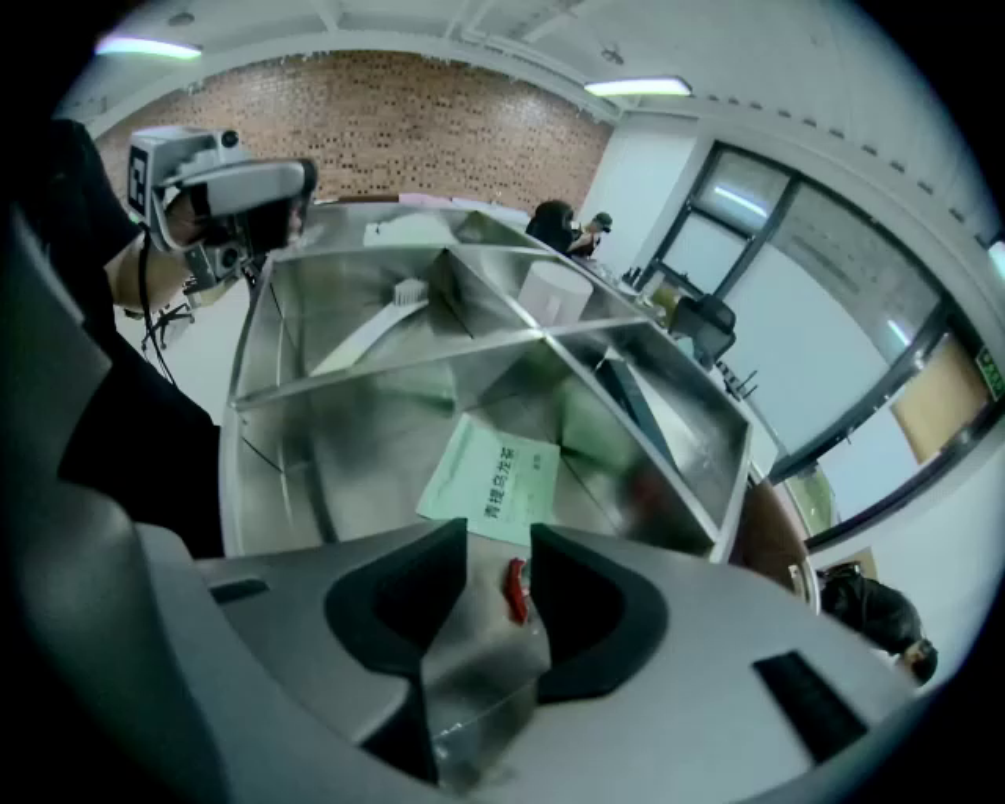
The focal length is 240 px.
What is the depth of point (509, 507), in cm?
15.6
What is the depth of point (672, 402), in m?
0.29
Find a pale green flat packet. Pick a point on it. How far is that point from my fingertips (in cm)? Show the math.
Where the fingertips would meet: at (487, 509), depth ≈ 10.7 cm
Pale green flat packet: at (490, 479), depth ≈ 16.5 cm
Ahead = object depth - fingertip depth = 16.5 - 10.7 = 5.8 cm
Right of the fingertips ≈ -0.1 cm
Down from the fingertips ≈ 0.5 cm
Straight-line distance = √(ahead² + right² + down²) = √(5.8² + (-0.1)² + 0.5²) = 5.8 cm
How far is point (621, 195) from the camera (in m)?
2.03
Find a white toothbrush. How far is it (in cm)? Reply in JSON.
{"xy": [379, 322], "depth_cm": 22.8}
